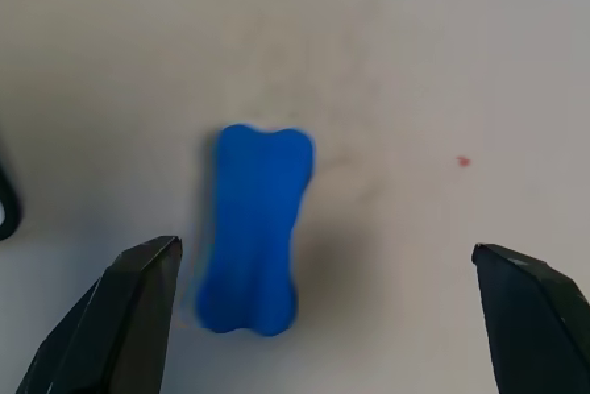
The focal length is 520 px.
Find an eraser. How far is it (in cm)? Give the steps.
Location: (253, 231)
Edges: (237, 328), (262, 130)
Apparent span = sqrt((262 - 237)**2 + (328 - 130)**2) = 200 px
Actual span ~ 6.3 cm
Distance = focal length * actual span / apparent span = 520 * 6.3 / 200 = 16.4 cm
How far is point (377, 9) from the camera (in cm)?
17.3
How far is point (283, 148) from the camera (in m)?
0.165
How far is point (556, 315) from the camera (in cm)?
9.0
